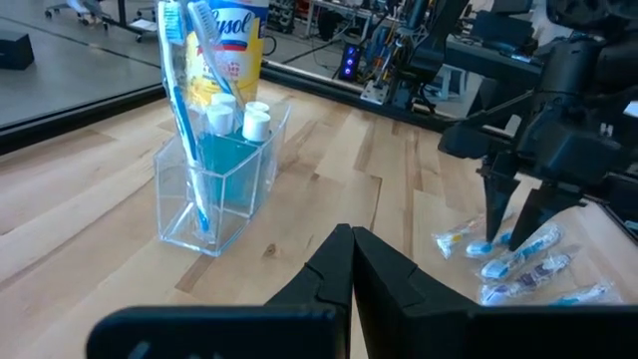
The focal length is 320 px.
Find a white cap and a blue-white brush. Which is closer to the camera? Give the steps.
White cap: at (255, 130), depth ~ 27.8 cm
Blue-white brush: at (171, 30), depth ~ 24.6 cm
Compare the depths: 24.6 < 27.8
Closer: blue-white brush
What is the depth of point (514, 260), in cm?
34.2
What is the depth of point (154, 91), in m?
0.49
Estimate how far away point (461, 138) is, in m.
0.32
